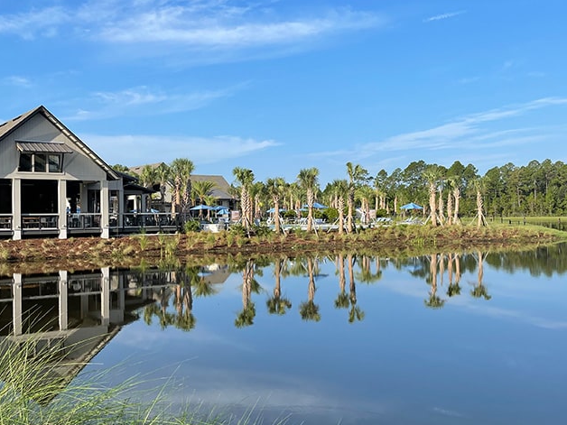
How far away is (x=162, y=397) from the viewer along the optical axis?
6.24 meters

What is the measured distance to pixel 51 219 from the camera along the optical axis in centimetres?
2830

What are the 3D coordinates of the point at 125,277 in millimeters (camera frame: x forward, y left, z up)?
(19791, 5485, -2254)

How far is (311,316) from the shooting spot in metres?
13.6

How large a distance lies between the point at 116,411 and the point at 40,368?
87 cm

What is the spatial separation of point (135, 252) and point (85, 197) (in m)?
6.63

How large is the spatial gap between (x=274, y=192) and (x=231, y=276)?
18295 mm

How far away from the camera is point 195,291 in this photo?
56.3 feet

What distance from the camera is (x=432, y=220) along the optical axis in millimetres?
46191

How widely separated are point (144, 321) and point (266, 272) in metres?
10.3

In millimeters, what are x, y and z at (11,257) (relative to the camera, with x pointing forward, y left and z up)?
(24246, 11719, -1951)

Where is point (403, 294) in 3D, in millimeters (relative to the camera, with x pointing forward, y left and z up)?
(17277, -3460, -2392)

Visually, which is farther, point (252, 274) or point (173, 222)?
point (173, 222)

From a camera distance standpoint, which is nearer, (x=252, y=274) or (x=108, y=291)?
(x=108, y=291)

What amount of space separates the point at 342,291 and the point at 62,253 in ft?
47.4

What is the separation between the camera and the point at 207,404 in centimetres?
712

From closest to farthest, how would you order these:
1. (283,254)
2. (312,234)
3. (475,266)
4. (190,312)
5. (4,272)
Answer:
(190,312) → (4,272) → (475,266) → (283,254) → (312,234)

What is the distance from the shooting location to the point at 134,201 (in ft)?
141

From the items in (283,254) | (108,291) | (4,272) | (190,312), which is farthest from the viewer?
(283,254)

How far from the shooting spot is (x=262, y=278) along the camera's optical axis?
2075 cm

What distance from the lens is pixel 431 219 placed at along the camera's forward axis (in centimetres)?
4819

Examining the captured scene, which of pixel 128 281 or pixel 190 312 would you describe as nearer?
pixel 190 312

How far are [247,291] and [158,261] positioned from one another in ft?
31.0
